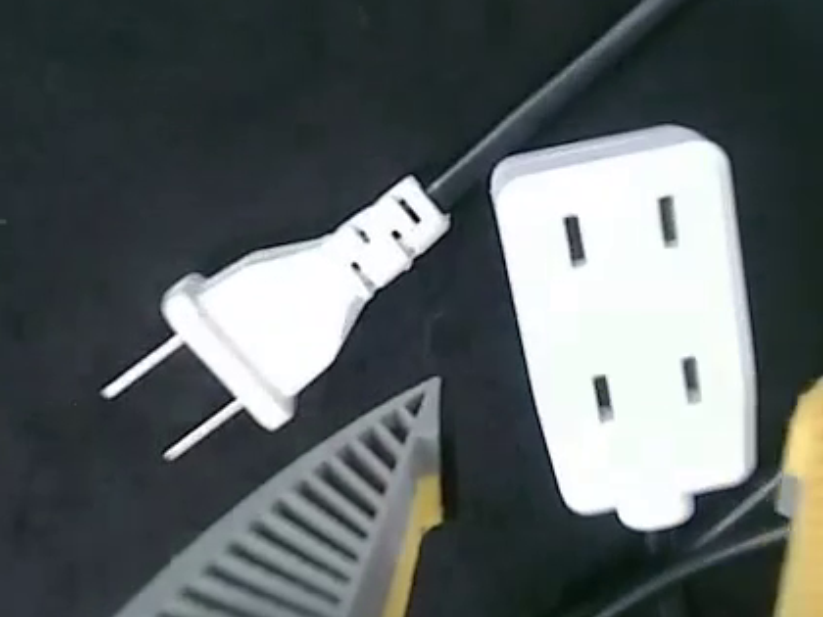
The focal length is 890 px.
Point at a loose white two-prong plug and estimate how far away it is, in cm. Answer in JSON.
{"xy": [267, 326], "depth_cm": 13.0}
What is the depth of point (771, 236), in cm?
13.1
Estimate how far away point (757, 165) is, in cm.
12.9
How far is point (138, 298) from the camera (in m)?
0.14
